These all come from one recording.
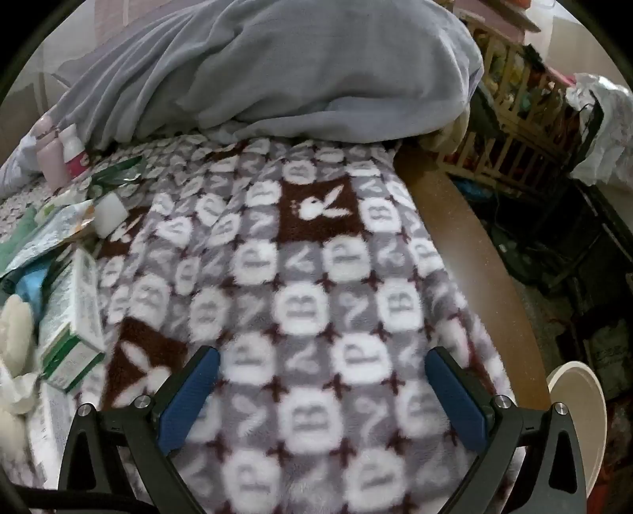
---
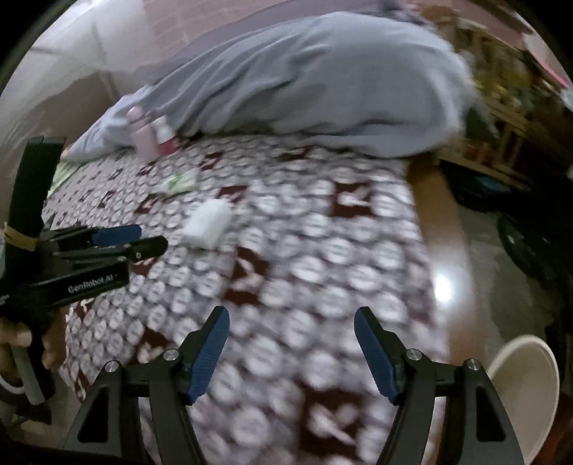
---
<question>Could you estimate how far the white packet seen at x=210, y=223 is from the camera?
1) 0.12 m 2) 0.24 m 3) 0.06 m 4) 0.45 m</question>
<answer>2</answer>
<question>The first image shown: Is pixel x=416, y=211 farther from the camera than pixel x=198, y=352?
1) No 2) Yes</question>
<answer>2</answer>
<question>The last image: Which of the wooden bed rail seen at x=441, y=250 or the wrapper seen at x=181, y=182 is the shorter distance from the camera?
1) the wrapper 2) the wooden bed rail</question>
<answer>2</answer>
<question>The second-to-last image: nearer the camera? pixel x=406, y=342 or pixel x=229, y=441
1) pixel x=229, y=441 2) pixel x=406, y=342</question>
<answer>1</answer>
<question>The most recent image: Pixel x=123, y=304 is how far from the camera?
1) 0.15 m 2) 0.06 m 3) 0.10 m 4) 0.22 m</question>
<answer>4</answer>
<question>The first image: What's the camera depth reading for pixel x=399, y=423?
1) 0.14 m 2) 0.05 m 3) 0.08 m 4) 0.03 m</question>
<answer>3</answer>
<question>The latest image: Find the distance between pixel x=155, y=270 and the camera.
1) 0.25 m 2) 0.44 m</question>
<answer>1</answer>
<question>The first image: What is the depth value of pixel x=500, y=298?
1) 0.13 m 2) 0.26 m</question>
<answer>1</answer>
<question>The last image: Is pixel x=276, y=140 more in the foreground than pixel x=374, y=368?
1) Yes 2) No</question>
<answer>2</answer>
